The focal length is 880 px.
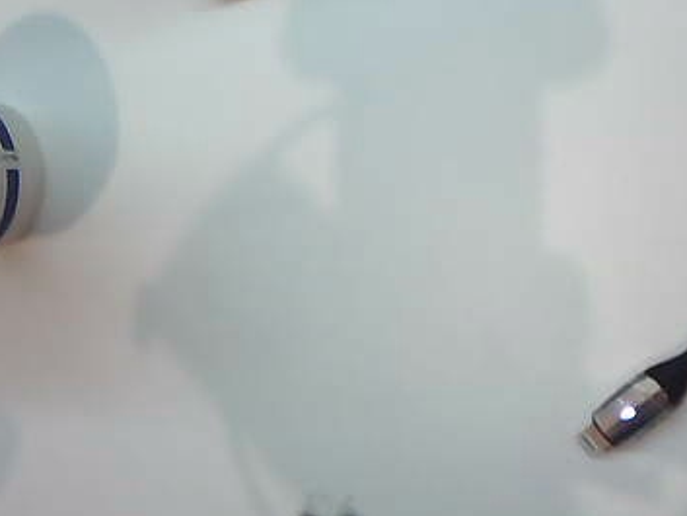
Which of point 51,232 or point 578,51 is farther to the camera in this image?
point 51,232

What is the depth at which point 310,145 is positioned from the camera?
0.258 m

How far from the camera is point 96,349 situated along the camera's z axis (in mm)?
318

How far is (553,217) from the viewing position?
218mm

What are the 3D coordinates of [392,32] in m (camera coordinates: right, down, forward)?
(0.013, -0.062, 0.238)

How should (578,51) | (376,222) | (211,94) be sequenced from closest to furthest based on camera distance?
(578,51)
(376,222)
(211,94)

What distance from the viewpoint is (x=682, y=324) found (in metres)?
0.203

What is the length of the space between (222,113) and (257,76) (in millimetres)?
18

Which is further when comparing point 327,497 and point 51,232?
point 51,232

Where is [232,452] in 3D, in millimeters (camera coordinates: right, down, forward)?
(-34, 60, 286)

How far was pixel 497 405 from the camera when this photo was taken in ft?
0.765

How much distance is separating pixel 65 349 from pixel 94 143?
0.245ft

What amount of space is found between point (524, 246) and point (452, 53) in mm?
54

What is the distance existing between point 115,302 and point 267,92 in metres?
0.096

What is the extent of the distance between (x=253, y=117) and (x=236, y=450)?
10.4 cm

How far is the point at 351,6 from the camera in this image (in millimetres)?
245

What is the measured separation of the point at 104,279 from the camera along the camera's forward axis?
0.312 metres

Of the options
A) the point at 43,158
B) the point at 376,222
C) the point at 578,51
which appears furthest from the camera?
the point at 43,158

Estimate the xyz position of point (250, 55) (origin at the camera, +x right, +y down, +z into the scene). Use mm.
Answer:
(-28, -61, 267)

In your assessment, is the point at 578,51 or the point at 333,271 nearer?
the point at 578,51

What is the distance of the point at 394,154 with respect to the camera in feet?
0.796

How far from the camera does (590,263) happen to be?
214mm
